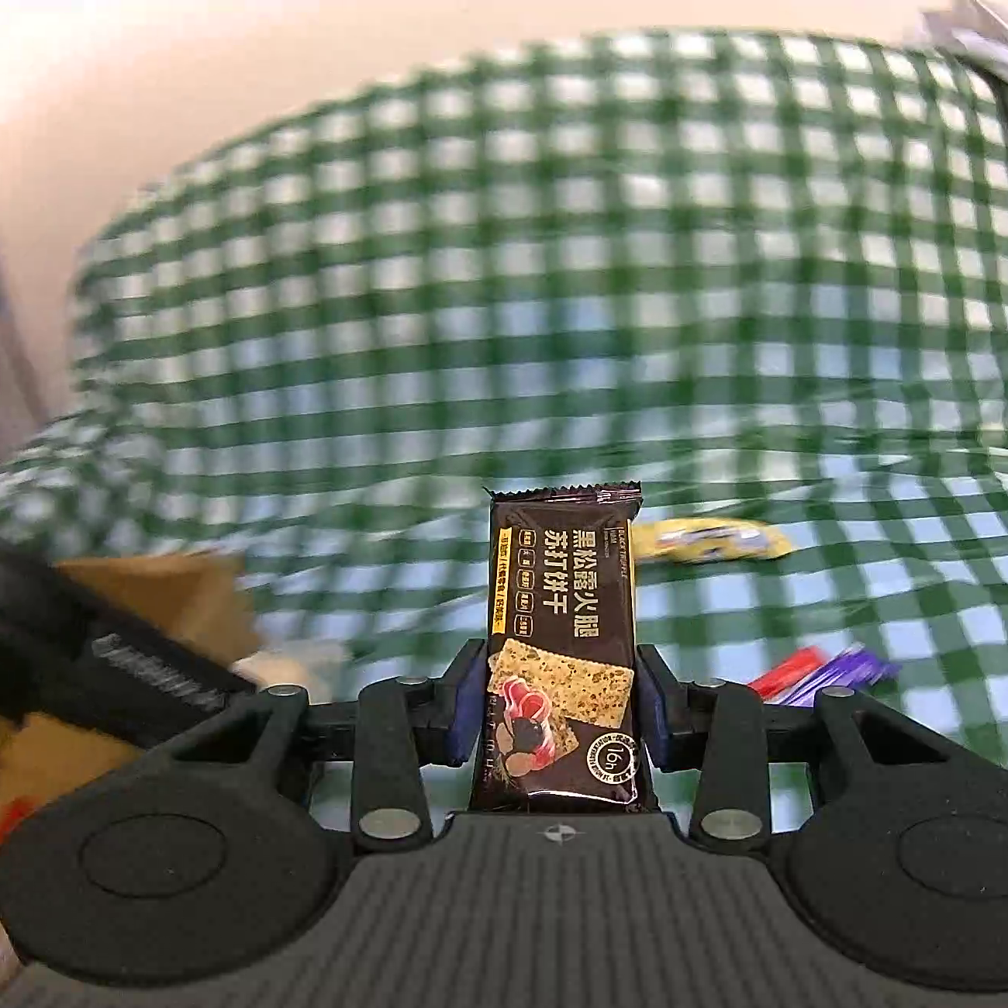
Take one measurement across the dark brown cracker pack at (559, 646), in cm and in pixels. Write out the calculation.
Real size ≈ 3.6 cm
Edge pixels: (486, 647), (636, 646)
Size in pixels = sqrt((636 - 486)^2 + (647 - 646)^2) = 150 px
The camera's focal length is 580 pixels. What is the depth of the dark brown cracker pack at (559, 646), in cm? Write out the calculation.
Distance from the camera = focal length * real size / size in pixels = 580 * 3.6 / 150 = 13.9 cm
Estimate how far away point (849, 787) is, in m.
0.062
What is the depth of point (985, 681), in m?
0.272
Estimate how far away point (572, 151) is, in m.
0.451
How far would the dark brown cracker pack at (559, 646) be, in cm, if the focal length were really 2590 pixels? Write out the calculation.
Distance from the camera = focal length * real size / size in pixels = 2590 * 3.6 / 150 = 62.2 cm
